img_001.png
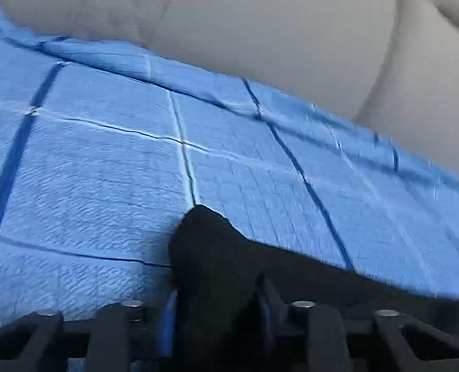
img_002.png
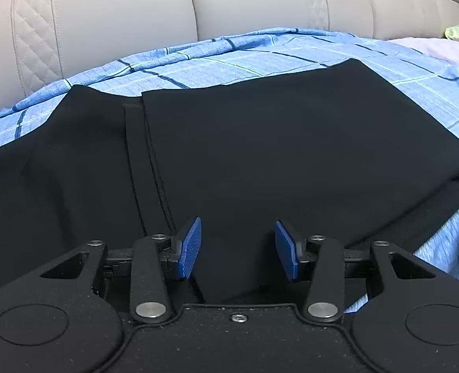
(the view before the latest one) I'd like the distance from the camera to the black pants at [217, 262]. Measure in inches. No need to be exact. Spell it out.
six inches
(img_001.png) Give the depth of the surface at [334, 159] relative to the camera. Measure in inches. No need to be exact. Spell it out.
sixteen inches
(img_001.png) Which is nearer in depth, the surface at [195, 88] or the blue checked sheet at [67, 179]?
the blue checked sheet at [67, 179]
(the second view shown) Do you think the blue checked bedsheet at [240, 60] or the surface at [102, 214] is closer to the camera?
the surface at [102, 214]
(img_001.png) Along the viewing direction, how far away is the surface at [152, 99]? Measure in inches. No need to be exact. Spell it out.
twelve inches
